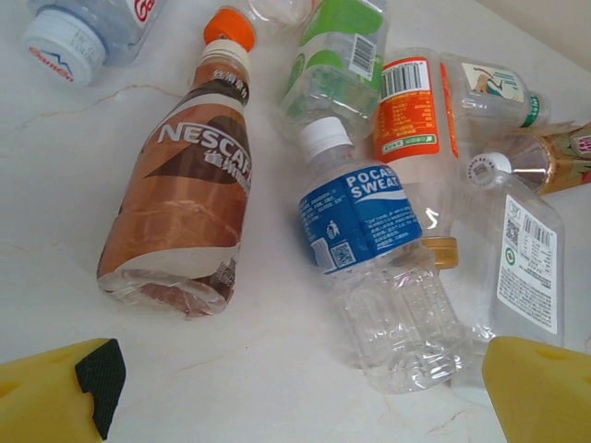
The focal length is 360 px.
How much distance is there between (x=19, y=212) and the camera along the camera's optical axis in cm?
17.2

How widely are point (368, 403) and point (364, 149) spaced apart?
0.175 meters

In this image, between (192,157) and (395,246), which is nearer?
(192,157)

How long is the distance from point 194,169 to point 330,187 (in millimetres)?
75

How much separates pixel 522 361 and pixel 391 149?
190 millimetres

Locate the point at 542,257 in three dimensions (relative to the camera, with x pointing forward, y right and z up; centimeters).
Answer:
(26.6, 18.3, -2.7)

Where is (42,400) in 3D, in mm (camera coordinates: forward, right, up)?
(67, -47, -33)

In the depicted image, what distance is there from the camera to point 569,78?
0.521 meters

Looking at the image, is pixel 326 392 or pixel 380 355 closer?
pixel 380 355

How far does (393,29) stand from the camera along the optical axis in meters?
0.360

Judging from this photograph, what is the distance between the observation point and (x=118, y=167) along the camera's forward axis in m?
0.199

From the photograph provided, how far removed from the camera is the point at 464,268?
24.3 cm

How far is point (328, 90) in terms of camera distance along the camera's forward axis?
217mm

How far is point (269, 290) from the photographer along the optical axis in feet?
0.712

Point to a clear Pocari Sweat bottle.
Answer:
(369, 249)

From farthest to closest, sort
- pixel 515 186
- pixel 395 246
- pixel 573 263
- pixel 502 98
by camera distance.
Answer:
pixel 573 263
pixel 502 98
pixel 515 186
pixel 395 246

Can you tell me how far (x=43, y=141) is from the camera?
18.6 cm

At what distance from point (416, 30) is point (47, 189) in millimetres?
368
